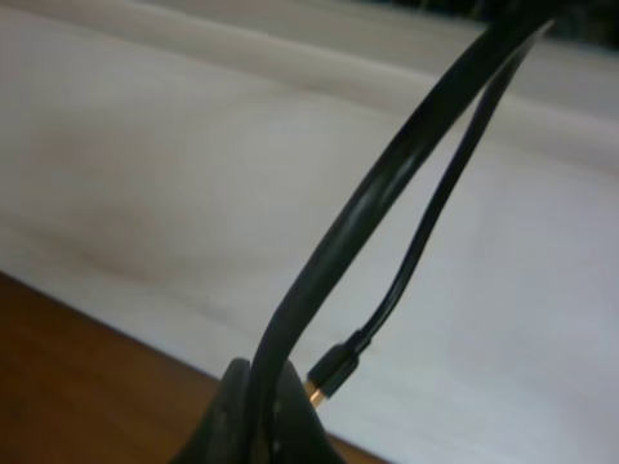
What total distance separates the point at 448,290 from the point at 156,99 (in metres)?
0.215

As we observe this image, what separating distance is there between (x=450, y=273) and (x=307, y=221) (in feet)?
0.302

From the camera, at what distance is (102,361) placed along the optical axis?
18.05 inches

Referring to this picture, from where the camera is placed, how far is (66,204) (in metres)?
0.361

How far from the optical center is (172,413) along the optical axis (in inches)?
16.97

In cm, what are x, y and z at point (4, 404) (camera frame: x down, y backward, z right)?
(18.2, -40.8, -32.1)

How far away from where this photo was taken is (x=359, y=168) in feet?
0.769

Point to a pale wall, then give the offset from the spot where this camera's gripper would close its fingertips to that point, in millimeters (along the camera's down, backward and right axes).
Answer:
[114, 168], offset (-83, -211, -139)

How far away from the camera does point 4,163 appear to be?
1.164 feet

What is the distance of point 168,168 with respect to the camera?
28.5cm

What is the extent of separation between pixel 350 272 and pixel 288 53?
14.7 centimetres

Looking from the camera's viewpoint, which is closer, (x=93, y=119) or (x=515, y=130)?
(x=515, y=130)

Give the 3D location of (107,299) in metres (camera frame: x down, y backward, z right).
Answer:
(0.076, -0.452, -0.228)

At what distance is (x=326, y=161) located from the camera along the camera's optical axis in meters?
0.238

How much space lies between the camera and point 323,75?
0.208 metres

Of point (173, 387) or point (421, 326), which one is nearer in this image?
point (421, 326)

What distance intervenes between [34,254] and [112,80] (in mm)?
302
